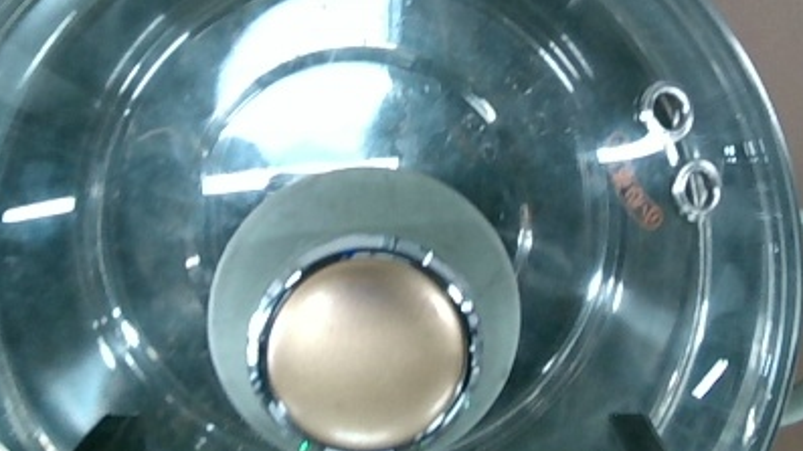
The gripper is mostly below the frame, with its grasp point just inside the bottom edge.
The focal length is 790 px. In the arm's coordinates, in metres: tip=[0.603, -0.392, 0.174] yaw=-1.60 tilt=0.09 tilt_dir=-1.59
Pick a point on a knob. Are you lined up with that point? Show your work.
Knob: pixel (367, 354)
Going straight down, the gripper lands at: (377, 430)
Error right in the image ≈ -0.002 m
Error up in the image ≈ 0.022 m
Image right, in the arm's axes = (cos(yaw), sin(yaw)) = (cos(-1.60), sin(-1.60)) = (-0.029, -1.000)
Image up, in the arm's axes = (-sin(yaw), cos(yaw)) = (1.000, -0.029)
Move = error right × image right + error up × image up = -0.002 × (-0.029, -1.000) + 0.022 × (1.000, -0.029) = (0.022, 0.001) m
Target = tip + move = (0.603, -0.392) + (0.022, 0.001) = (0.625, -0.391) m
Length of the move = √(0.022² + 0.001²) = 0.022 m
Lined up (within 0.02 m)? 0.022 ≥ 0.02, so no
